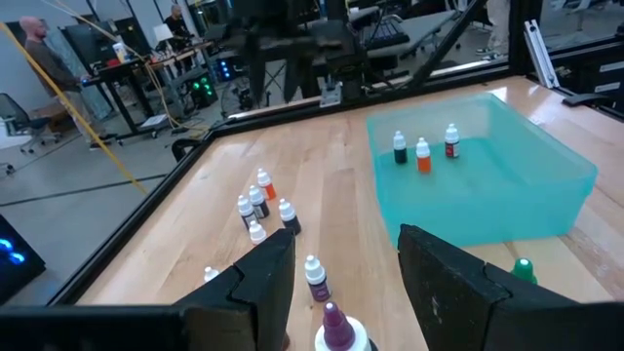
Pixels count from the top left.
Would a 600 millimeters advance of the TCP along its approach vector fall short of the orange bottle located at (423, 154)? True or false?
false
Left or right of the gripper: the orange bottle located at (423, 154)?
right
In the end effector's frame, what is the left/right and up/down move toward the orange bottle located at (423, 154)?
right 135 millimeters; down 59 millimeters
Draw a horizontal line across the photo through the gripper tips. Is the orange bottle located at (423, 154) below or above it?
above
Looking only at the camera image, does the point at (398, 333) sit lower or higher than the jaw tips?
lower
